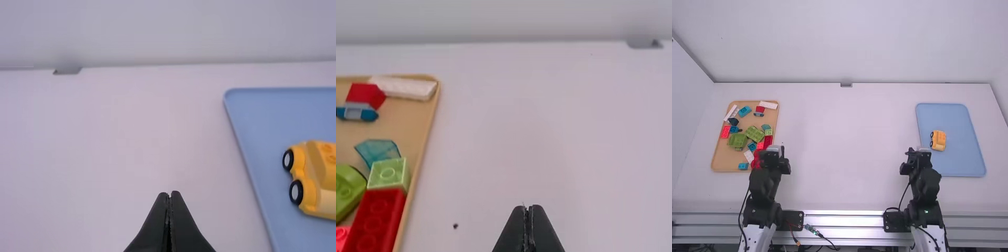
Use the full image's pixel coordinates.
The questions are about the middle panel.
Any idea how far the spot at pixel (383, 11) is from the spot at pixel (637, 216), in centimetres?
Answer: Estimated: 51.6 centimetres.
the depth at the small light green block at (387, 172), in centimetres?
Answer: I'd estimate 27.9 centimetres.
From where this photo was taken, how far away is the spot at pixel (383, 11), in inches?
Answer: It's about 20.3 inches away.
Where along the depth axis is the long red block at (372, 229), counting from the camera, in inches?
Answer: It's 9.3 inches away.
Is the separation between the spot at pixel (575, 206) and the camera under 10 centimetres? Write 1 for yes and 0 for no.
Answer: 0
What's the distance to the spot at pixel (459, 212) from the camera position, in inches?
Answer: That's 10.6 inches.
